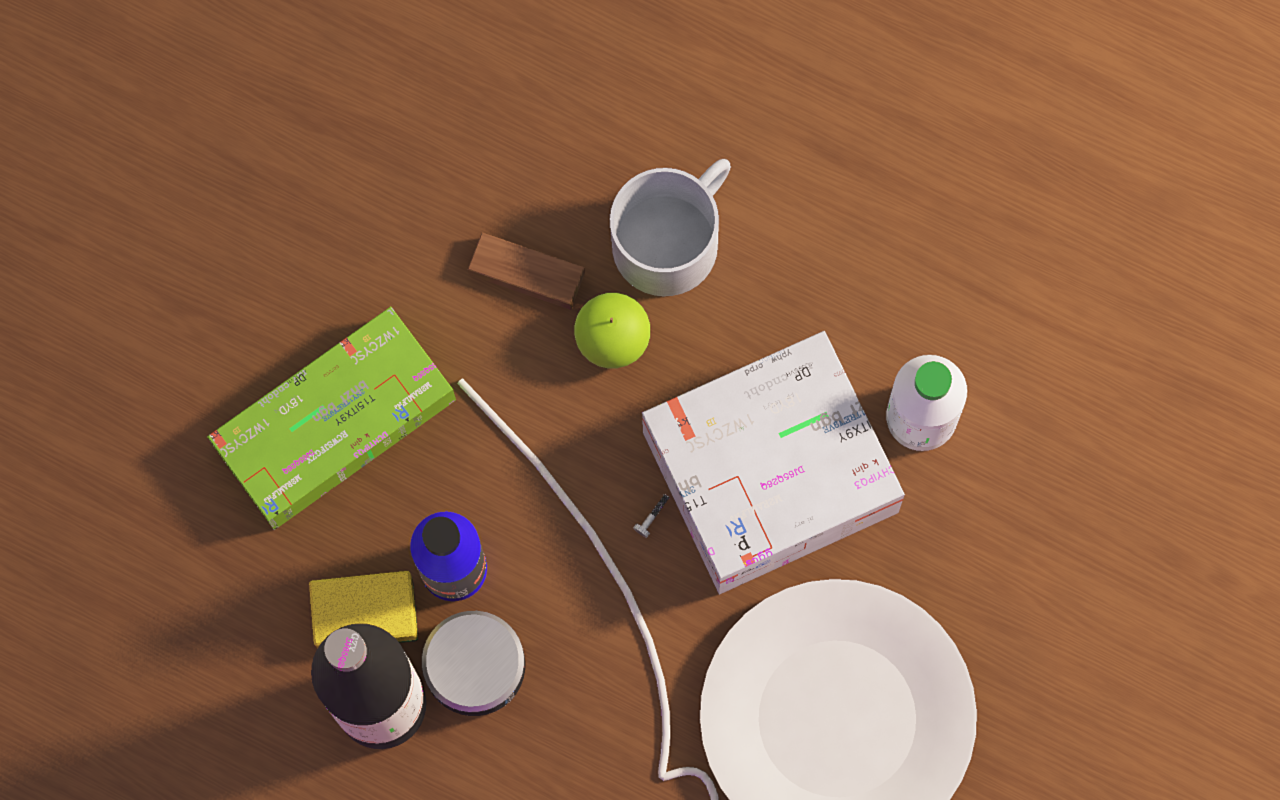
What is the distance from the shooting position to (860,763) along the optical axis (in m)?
2.66

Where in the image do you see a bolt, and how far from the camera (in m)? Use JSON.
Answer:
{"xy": [650, 517], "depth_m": 2.707}

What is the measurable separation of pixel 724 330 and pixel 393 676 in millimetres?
469

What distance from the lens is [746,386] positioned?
8.734 feet

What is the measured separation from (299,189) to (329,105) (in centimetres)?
8.1

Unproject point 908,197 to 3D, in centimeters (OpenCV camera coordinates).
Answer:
(23.3, -17.6, 278.0)

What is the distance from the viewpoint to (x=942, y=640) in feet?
8.75

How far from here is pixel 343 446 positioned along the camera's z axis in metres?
2.69

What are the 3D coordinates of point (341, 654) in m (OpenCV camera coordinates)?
(-0.223, 0.190, 2.389)

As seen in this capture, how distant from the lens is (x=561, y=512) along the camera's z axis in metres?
2.72

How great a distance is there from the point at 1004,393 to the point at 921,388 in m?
0.16

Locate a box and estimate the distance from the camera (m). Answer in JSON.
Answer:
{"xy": [772, 462], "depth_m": 2.647}

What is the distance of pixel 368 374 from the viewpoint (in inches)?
106.59

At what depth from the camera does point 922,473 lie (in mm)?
2723

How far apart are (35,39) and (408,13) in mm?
330

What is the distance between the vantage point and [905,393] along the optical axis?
8.631 feet
